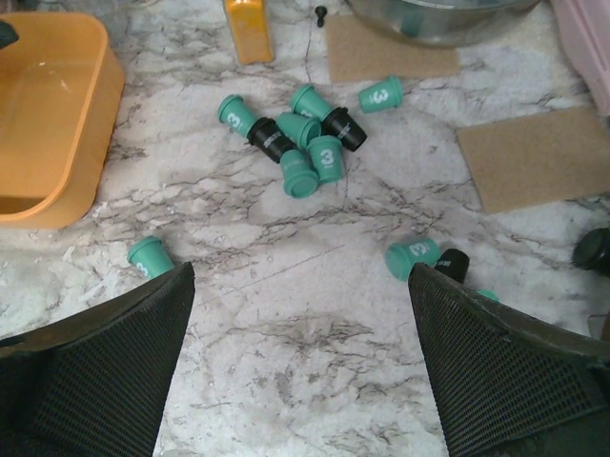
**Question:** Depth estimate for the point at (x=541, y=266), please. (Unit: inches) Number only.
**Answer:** 14

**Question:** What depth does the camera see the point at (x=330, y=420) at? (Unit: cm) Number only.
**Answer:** 32

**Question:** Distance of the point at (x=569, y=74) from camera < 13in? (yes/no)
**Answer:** No

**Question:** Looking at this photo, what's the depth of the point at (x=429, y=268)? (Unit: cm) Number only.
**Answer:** 13

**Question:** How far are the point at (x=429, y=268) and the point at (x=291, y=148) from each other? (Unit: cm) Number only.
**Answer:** 28

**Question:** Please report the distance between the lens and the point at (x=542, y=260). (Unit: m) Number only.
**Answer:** 0.36

